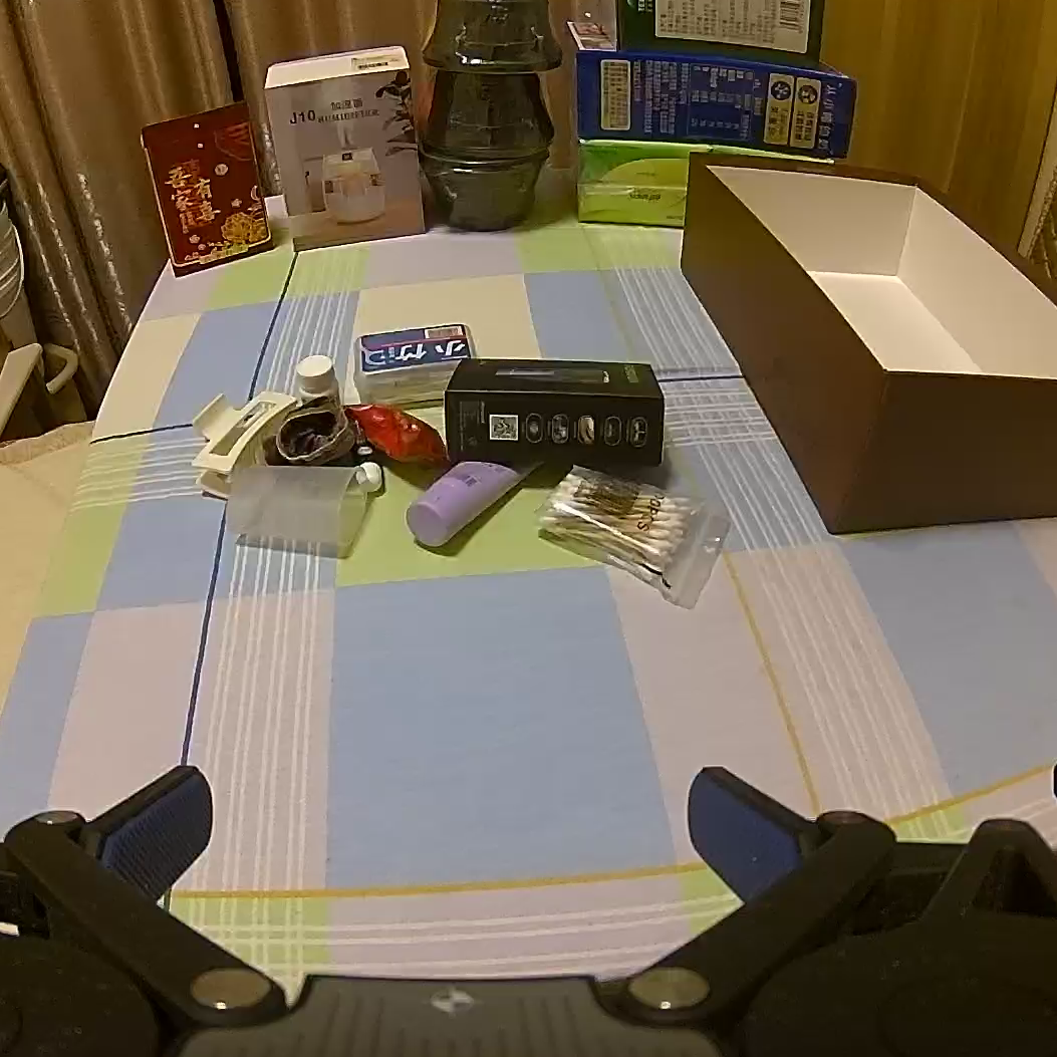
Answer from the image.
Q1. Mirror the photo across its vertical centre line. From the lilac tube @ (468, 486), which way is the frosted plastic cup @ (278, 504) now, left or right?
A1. right

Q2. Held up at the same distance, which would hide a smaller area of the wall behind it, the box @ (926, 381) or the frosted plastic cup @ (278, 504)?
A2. the frosted plastic cup

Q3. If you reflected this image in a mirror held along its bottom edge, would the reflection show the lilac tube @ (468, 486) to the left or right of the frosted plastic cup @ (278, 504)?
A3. right

